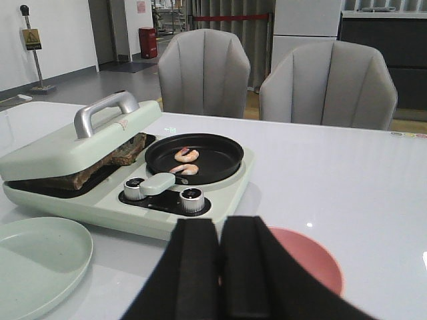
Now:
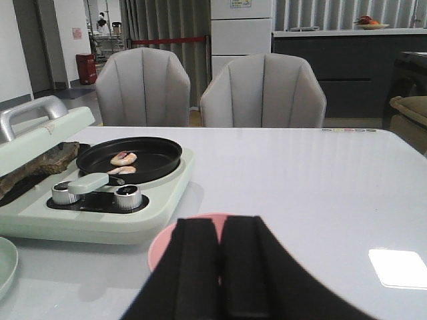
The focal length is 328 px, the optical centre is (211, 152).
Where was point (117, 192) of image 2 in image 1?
[182, 194]
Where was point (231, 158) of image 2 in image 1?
[290, 158]
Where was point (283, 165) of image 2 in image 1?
[346, 172]
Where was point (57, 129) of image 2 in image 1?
[129, 124]
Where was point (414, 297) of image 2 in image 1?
out of view
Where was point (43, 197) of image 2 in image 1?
[115, 190]
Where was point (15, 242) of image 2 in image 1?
[89, 229]
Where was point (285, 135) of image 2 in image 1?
[350, 136]
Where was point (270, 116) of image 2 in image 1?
[333, 108]
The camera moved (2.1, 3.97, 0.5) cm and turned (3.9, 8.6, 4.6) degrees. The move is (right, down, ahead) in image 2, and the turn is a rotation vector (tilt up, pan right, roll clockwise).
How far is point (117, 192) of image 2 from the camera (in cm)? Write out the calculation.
Match in image 1: (182, 194)
Lens distortion: small
Without the rotation = (182, 194) rotated by (-3.9, -8.6, -4.6) degrees = (135, 223)
Disparity in y = 223 - 192 = 31 px
Pixels from centre = 223 - 152 = 71 px
Depth = (focal length * move down - pixels from centre * move ahead) / disparity = (328 * 3.97 - 71 * 0.5) / 31 = (1302.16 - 35.5) / 31 = 1266.66 / 31 = 40.9 cm
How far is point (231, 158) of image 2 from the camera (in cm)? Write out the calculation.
Match in image 1: (290, 158)
Lens distortion: small
Without the rotation = (290, 158) rotated by (-3.9, -8.6, -4.6) degrees = (241, 176)
Disparity in y = 176 - 158 = 18 px
Pixels from centre = 176 - 152 = 24 px
Depth = (focal length * move down - pixels from centre * move ahead) / disparity = (328 * 3.97 - 24 * 0.5) / 18 = (1302.16 - 12) / 18 = 1290.16 / 18 = 71.7 cm
